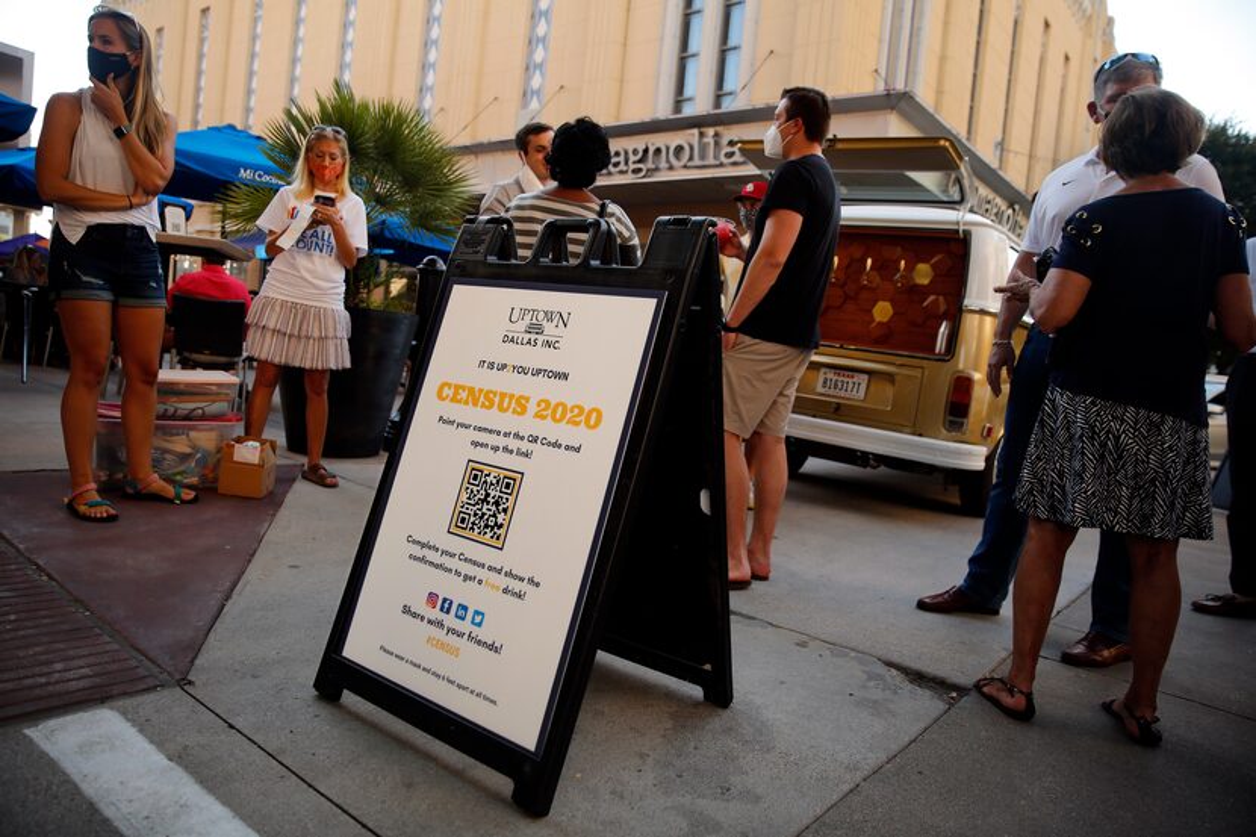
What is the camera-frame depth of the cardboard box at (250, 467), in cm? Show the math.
Edge pixels: (245, 437), (245, 498)
Actual span parallel to the image plane ≈ 30.2 cm
Span in pixels = 498 − 437 = 61 px
Focal length ≈ 900 px
Distance from the camera = focal length × actual span / span in pixels = 900 × 30.2 / 61 = 445.6 cm
